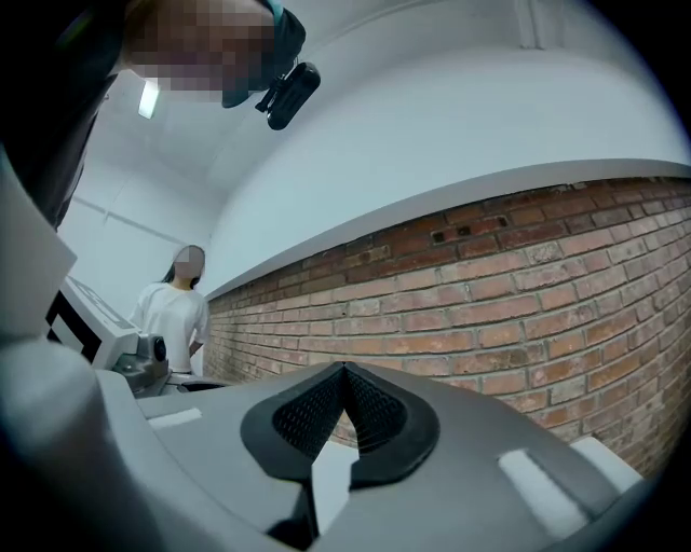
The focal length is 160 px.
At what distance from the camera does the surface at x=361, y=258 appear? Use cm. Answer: Maybe 56.1cm.
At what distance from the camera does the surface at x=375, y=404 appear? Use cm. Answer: Maybe 7.2cm.
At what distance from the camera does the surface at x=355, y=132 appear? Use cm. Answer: Maybe 57.2cm.
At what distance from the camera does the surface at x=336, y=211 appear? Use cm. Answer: Maybe 48.1cm.
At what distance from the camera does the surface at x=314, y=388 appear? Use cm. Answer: Maybe 7.4cm.
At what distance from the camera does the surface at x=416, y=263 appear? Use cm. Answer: Maybe 45.0cm.
